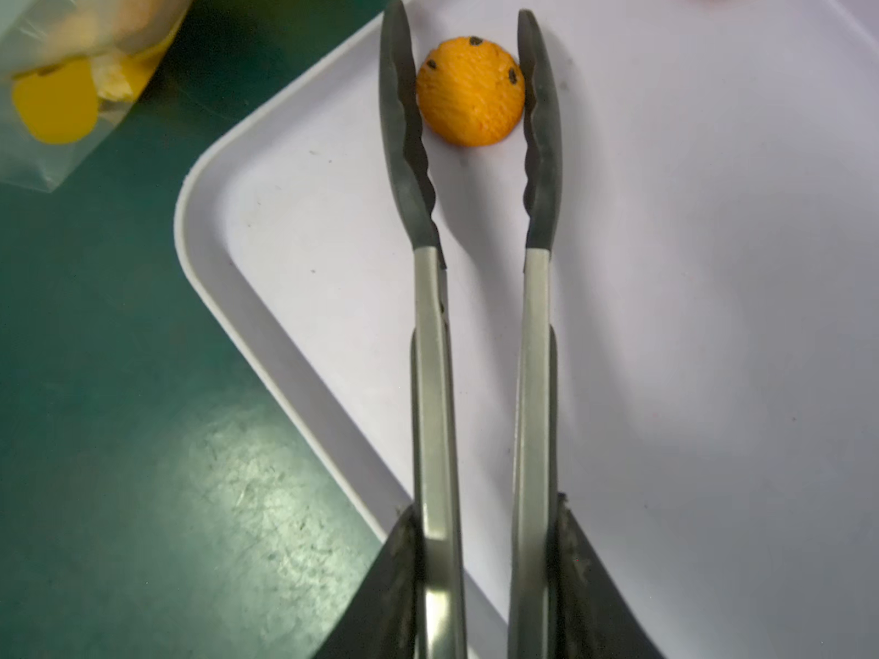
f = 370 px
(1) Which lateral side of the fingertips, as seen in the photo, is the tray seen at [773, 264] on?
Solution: Right.
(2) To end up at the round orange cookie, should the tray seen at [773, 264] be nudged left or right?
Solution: Left.
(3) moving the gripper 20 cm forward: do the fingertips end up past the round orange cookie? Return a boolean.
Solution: True
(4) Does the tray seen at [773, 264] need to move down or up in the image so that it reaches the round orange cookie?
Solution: Up.
